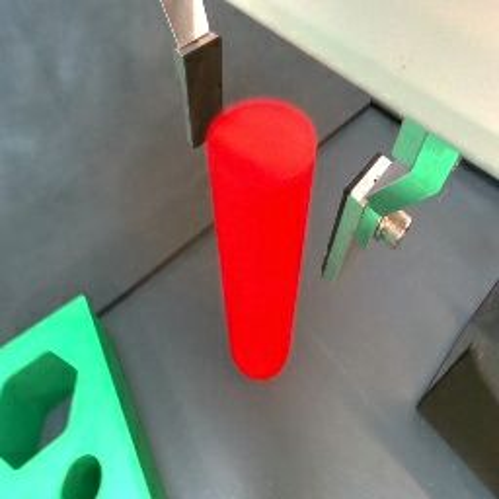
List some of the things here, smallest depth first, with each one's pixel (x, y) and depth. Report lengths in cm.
red cylinder: [262, 153]; 13.0 cm
green block with holes: [102, 453]; 17.2 cm
black block: [460, 402]; 18.8 cm

